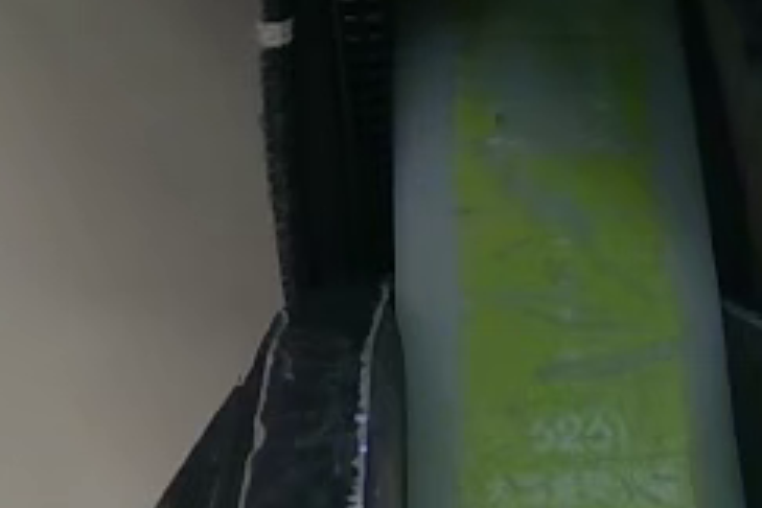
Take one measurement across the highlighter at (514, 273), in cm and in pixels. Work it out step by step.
Actual span ~ 2.2 cm
Endpoints: (401, 277), (714, 266)
Apparent span = sqrt((714 - 401)**2 + (277 - 266)**2) = 313 px
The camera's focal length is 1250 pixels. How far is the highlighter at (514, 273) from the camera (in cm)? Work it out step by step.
Depth = focal length * actual span / apparent span = 1250 * 2.2 / 313 = 8.8 cm
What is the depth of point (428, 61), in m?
0.096
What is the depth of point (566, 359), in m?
0.085
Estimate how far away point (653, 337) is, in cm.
8.6
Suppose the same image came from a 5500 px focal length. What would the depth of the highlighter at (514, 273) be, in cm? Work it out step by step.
Depth = focal length * actual span / apparent span = 5500 * 2.2 / 313 = 38.7 cm
